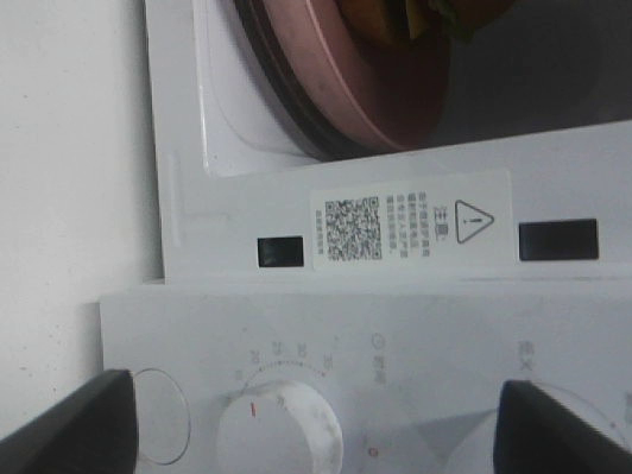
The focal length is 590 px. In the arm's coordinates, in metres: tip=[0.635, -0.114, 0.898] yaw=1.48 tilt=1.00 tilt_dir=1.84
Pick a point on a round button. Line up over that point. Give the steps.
Round button: at (162, 417)
Where the gripper would land: left of the picture
Offset right in the picture: about 0.053 m
Offset up in the picture: about -0.034 m
Picture right, in the arm's axes = (cos(yaw), sin(yaw)) = (cos(1.48), sin(1.48)) = (0.091, 0.996)
Picture up, in the arm's axes = (-sin(yaw), cos(yaw)) = (-0.996, 0.091)
Move = offset right * picture right + offset up * picture up = 0.053 * (0.091, 0.996) + (-0.034) * (-0.996, 0.091) = (0.039, 0.050) m
Goal = tip + move = (0.635, -0.114) + (0.039, 0.050) = (0.674, -0.064) m
Length of the move = sqrt(0.039^2 + 0.050^2) = 0.063 m
Lined up to begin with (within 0.02 m)? 0.063 >= 0.02, so no
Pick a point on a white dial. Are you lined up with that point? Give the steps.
White dial: at (282, 452)
Where the gripper would land: left of the picture
Offset right in the picture: about 0.039 m
Offset up in the picture: about -0.028 m
Picture right, in the arm's axes = (cos(yaw), sin(yaw)) = (cos(1.48), sin(1.48)) = (0.091, 0.996)
Picture up, in the arm's axes = (-sin(yaw), cos(yaw)) = (-0.996, 0.091)
Move = offset right * picture right + offset up * picture up = 0.039 * (0.091, 0.996) + (-0.028) * (-0.996, 0.091) = (0.031, 0.036) m
Goal = tip + move = (0.635, -0.114) + (0.031, 0.036) = (0.666, -0.078) m
Length of the move = sqrt(0.031^2 + 0.036^2) = 0.048 m
Lined up (within 0.02 m)? 0.048 >= 0.02, so no
